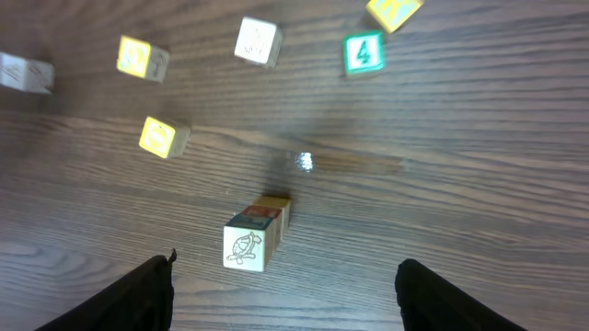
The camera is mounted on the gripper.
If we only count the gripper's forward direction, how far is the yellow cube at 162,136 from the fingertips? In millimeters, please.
It's 185 millimeters.

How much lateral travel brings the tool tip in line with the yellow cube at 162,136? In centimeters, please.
11.9 centimeters to the left.

